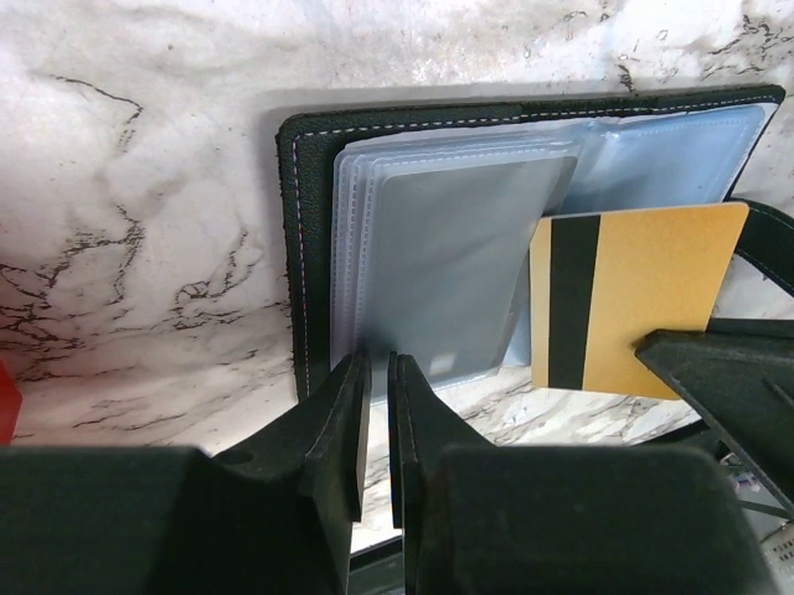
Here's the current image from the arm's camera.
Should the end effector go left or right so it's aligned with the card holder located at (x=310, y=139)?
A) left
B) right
A
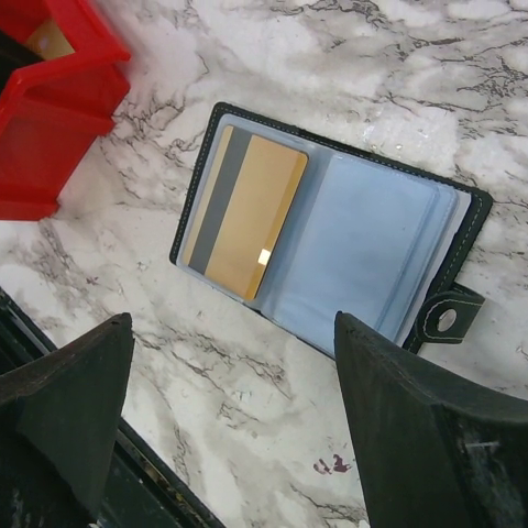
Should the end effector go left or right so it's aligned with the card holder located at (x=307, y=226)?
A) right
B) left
A
